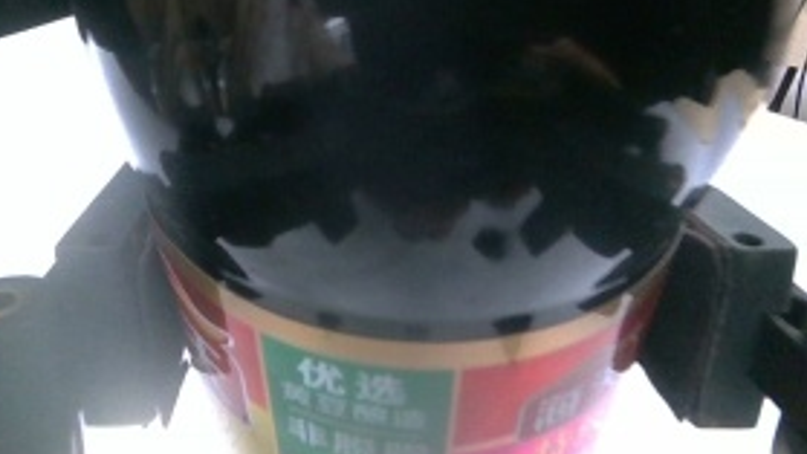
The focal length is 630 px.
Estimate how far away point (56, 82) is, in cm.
37.7
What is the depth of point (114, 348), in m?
0.076
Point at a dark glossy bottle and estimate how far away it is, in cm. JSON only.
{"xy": [435, 4], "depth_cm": 4.4}
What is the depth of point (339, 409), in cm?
6.7
